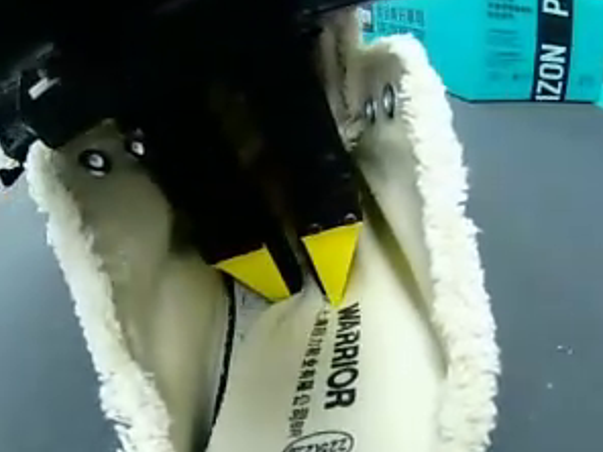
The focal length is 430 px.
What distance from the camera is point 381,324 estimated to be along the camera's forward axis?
0.111m

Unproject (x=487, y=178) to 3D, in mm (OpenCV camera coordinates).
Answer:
(121, -37, 265)

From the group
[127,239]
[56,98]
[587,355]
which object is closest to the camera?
[56,98]

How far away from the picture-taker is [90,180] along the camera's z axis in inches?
4.10

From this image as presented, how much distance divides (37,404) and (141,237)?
0.326ft

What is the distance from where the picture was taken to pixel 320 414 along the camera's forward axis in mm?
91

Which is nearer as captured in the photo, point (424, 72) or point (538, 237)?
point (424, 72)

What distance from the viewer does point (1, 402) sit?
0.146 meters

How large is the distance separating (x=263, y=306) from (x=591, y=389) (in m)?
0.125

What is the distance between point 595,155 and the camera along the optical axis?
0.306m

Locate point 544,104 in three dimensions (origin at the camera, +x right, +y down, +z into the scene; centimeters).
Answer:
(27.2, -15.8, 42.7)

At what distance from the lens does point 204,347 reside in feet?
0.402

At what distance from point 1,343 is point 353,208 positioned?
0.191 meters

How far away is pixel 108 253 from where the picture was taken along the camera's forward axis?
0.100 meters

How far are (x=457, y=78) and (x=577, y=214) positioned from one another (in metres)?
0.248

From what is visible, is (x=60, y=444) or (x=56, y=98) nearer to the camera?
(x=56, y=98)

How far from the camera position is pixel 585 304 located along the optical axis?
0.160 m

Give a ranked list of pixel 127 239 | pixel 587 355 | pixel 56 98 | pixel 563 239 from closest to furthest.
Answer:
pixel 56 98 → pixel 127 239 → pixel 587 355 → pixel 563 239

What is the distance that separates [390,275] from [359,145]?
4.2 cm

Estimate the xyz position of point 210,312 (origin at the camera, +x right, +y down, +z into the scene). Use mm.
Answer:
(-29, 27, 133)

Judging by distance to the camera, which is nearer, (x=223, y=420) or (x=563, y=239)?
(x=223, y=420)

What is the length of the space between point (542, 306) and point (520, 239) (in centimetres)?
5.1

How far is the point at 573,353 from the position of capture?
0.138m
